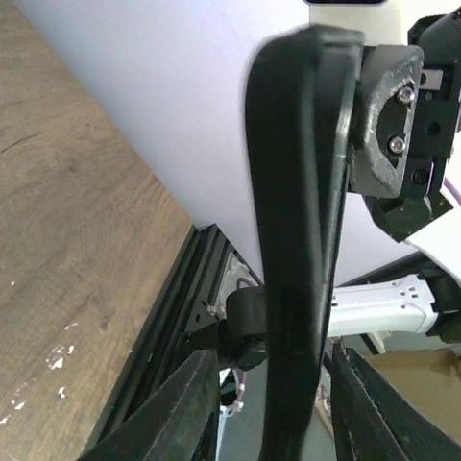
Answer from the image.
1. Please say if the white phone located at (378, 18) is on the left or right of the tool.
right
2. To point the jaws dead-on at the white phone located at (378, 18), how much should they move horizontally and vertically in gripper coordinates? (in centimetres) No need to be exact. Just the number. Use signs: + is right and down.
[5, -9]
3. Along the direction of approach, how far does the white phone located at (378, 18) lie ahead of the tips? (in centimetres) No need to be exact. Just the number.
13
